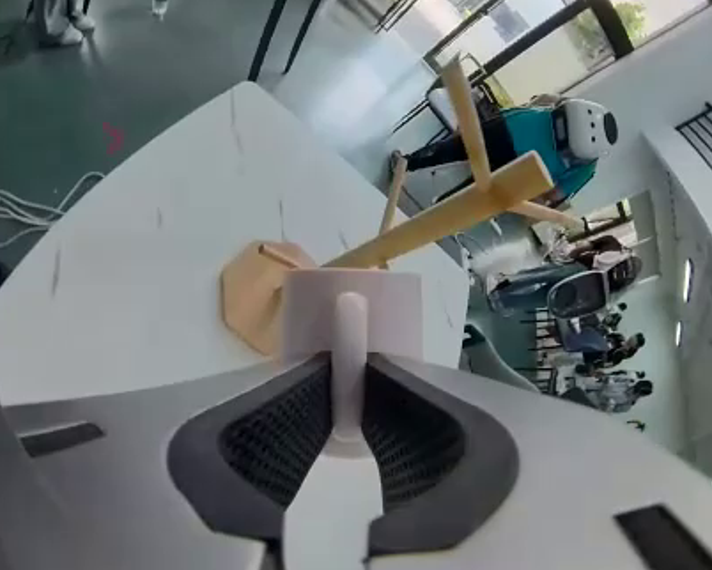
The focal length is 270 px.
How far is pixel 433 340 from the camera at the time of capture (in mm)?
543

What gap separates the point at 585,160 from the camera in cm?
104.0

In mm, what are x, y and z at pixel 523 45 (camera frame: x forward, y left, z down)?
(2275, -2265, -3016)

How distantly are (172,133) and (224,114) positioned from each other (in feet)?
0.32

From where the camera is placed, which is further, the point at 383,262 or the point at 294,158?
the point at 294,158

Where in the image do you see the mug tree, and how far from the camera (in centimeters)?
(394,234), 18.3 centimeters

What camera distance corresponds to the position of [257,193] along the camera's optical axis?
37.5 centimetres

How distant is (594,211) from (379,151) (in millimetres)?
4295

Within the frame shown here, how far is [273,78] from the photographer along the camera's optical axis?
1.36 metres

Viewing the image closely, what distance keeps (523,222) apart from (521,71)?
2.25 m

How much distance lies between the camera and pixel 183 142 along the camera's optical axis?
31.2 cm

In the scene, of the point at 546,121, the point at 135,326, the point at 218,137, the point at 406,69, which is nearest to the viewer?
the point at 135,326

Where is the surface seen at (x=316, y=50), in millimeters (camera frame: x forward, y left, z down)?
(1654, 334, -1900)

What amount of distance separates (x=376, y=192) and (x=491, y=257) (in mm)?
2516

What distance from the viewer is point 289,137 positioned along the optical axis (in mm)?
431

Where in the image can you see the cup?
(353, 314)

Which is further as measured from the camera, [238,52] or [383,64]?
[383,64]

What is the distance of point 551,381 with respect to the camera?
1933 mm

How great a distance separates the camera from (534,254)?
3.66 meters
